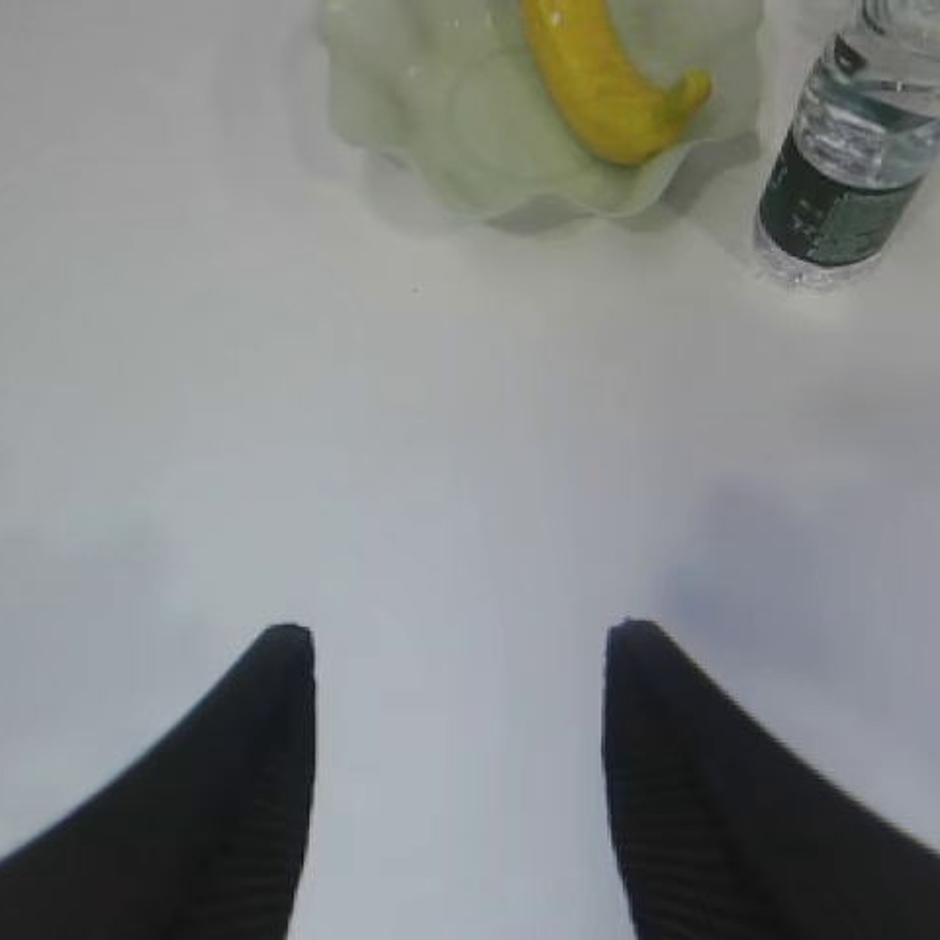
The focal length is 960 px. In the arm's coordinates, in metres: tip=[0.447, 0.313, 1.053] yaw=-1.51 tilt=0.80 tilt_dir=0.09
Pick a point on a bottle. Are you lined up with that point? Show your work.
Bottle: at (884, 96)
Going straight down, the gripper lands at: (468, 819)
Error right in the image ≈ 0.154 m
Error up in the image ≈ 0.246 m
Image right, in the arm's axes = (cos(yaw), sin(yaw)) = (cos(-1.51), sin(-1.51)) = (0.061, -0.998)
Image up, in the arm's axes = (-sin(yaw), cos(yaw)) = (0.998, 0.061)
Move = error right · image right + error up · image up = 0.154 · (0.061, -0.998) + 0.246 · (0.998, 0.061) = (0.255, -0.139) m
Goal = tip + move = (0.447, 0.313) + (0.255, -0.139) = (0.702, 0.174) m
Length of the move = √(0.255² + (-0.139)²) = 0.290 m
Lined up (within 0.02 m)? 0.290 ≥ 0.02, so no
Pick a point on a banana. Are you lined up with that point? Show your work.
Banana: at (623, 116)
Going straight down, the gripper lands at: (468, 819)
Error right in the image ≈ 0.073 m
Error up in the image ≈ 0.307 m
Image right, in the arm's axes = (cos(yaw), sin(yaw)) = (cos(-1.51), sin(-1.51)) = (0.061, -0.998)
Image up, in the arm's axes = (-sin(yaw), cos(yaw)) = (0.998, 0.061)
Move = error right · image right + error up · image up = 0.073 · (0.061, -0.998) + 0.307 · (0.998, 0.061) = (0.311, -0.054) m
Goal = tip + move = (0.447, 0.313) + (0.311, -0.054) = (0.758, 0.259) m
Length of the move = √(0.311² + (-0.054)²) = 0.316 m
Lined up (within 0.02 m)? 0.316 ≥ 0.02, so no
